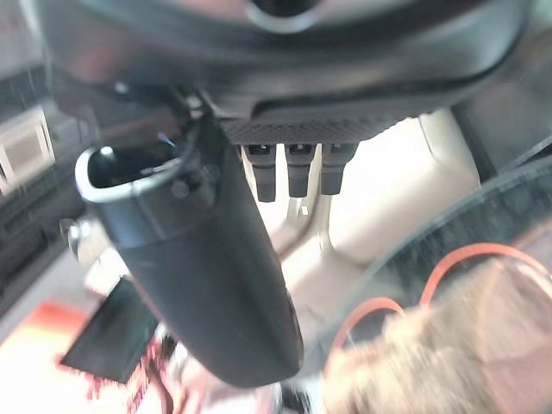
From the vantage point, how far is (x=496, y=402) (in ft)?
0.458

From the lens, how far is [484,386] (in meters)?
0.145

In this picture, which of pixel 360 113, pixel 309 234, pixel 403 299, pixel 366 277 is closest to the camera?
pixel 360 113

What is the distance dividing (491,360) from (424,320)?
4.5 cm

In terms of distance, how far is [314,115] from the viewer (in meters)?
0.062

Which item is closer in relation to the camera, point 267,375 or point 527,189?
point 267,375

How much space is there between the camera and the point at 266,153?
5.03 inches

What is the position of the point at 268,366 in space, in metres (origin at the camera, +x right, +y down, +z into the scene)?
(-0.002, 0.049, 0.084)

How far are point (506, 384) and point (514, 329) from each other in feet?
0.098

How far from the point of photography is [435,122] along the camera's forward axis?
0.493 m

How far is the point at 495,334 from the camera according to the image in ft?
0.501

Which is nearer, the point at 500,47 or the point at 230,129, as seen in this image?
the point at 500,47

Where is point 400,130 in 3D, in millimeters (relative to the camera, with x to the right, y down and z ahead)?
(249, -168, 523)

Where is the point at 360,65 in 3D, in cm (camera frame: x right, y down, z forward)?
(1.5, -2.7, 4.8)

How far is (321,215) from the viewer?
0.694m

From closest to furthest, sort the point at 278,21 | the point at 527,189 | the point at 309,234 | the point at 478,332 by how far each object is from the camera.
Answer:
the point at 278,21 → the point at 478,332 → the point at 527,189 → the point at 309,234

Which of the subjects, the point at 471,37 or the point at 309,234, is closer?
the point at 471,37

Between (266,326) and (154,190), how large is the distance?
1.89 inches

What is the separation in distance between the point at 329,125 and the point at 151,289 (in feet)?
0.208

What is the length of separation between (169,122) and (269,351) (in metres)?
0.069

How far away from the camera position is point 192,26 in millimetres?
41

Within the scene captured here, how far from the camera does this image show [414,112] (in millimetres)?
60
